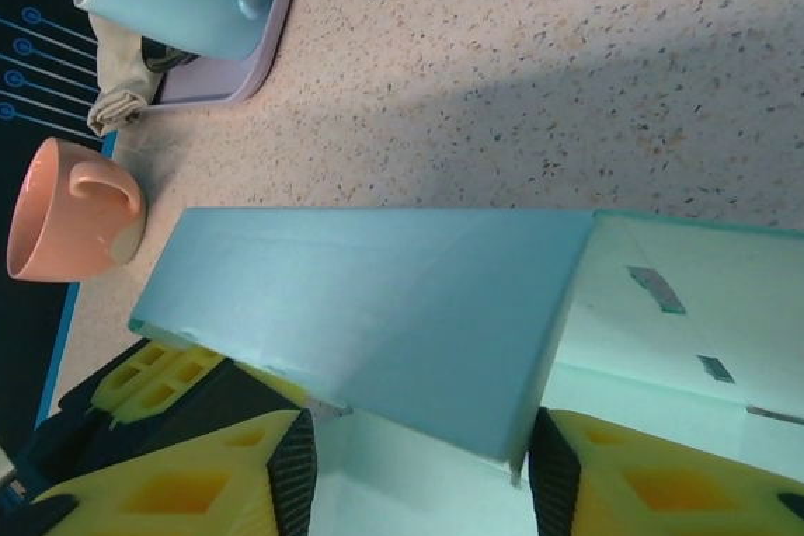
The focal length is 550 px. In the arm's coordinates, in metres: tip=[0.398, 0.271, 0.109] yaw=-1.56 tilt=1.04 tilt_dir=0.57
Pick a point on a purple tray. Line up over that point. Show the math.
Purple tray: pixel (204, 82)
Where the gripper would land: (421, 438)
Gap right in the image ~ -0.306 m
Gap up in the image ~ 0.270 m
Image right, in the arm's axes = (cos(yaw), sin(yaw)) = (cos(-1.56), sin(-1.56)) = (0.011, -1.000)
Image up, in the arm's axes = (-sin(yaw), cos(yaw)) = (1.000, 0.011)
Move = gap right * image right + gap up * image up = -0.306 * (0.011, -1.000) + 0.270 * (1.000, 0.011) = (0.267, 0.309) m
Target = tip + move = (0.398, 0.271) + (0.267, 0.309) = (0.665, 0.580) m
Length of the move = sqrt(0.267**2 + 0.309**2) = 0.408 m
Already lined up (within 0.02 m)? 0.408 >= 0.02, so no
